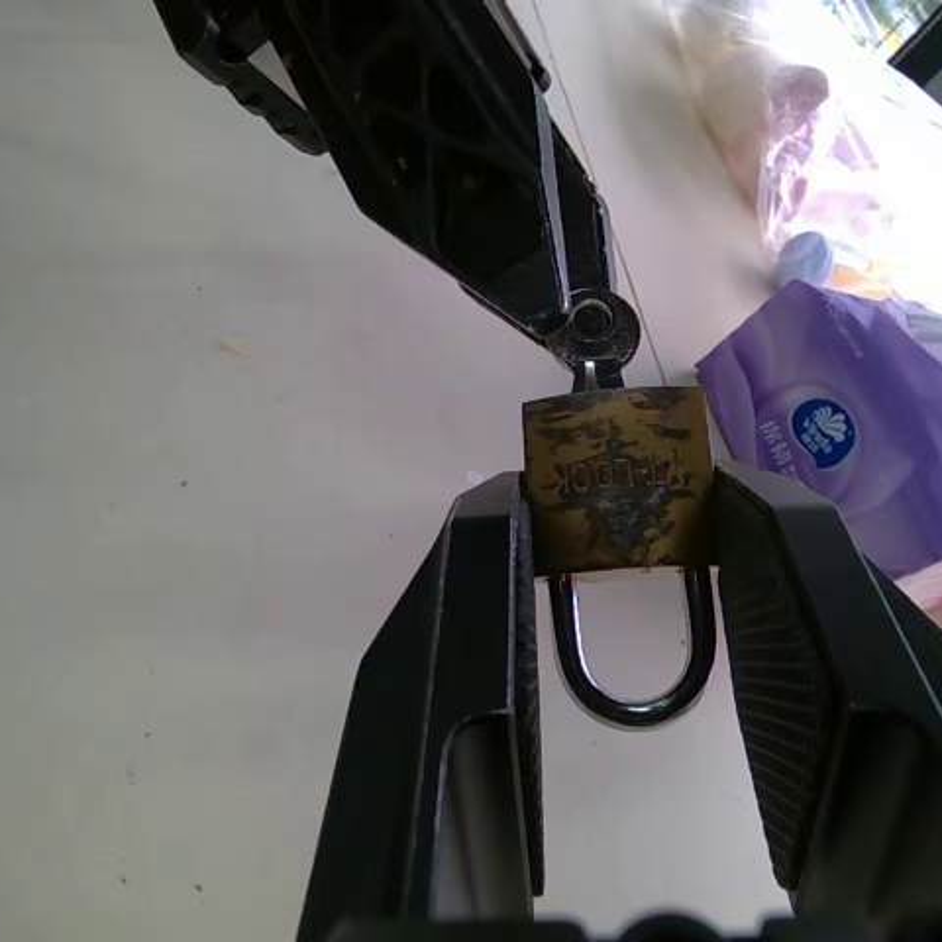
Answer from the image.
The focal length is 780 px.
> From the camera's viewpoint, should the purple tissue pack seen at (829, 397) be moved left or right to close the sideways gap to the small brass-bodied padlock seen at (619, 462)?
left
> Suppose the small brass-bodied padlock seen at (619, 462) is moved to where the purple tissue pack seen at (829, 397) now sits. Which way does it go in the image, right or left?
right
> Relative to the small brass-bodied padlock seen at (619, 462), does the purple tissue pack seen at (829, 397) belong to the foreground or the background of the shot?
the background
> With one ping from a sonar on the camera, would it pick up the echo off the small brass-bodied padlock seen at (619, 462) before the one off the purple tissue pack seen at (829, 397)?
yes
